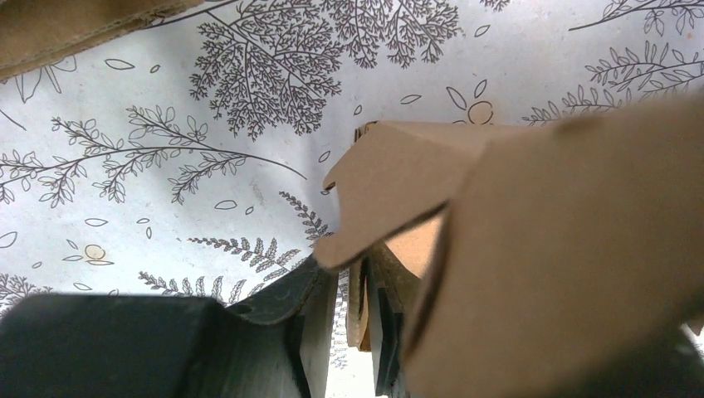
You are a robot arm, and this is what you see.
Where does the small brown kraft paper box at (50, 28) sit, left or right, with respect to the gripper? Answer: left
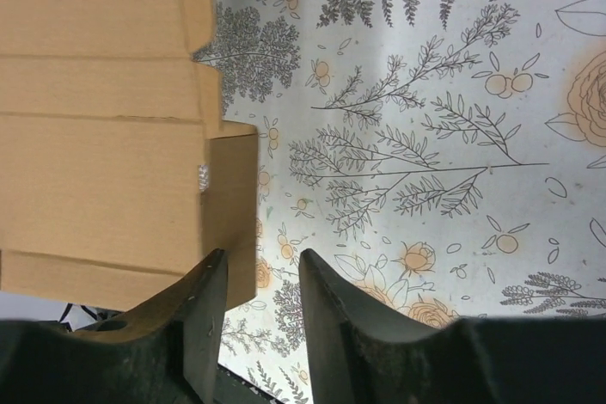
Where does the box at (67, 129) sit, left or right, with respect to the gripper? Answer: left
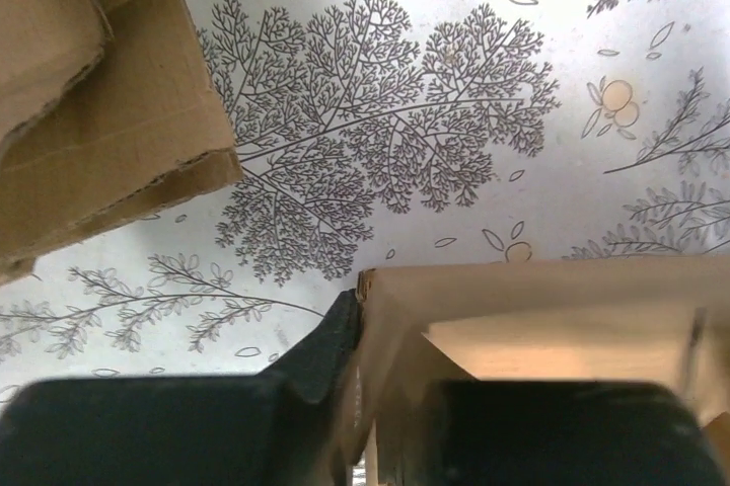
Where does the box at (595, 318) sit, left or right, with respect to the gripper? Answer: right
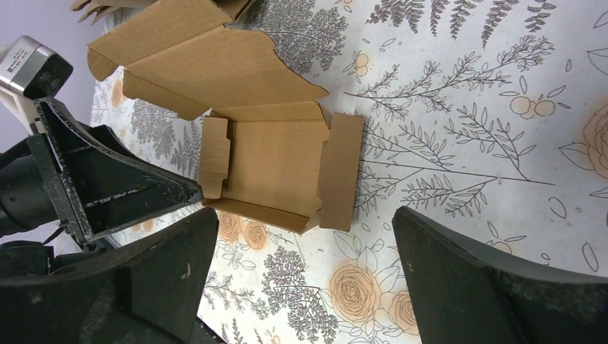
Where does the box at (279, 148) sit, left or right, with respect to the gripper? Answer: left
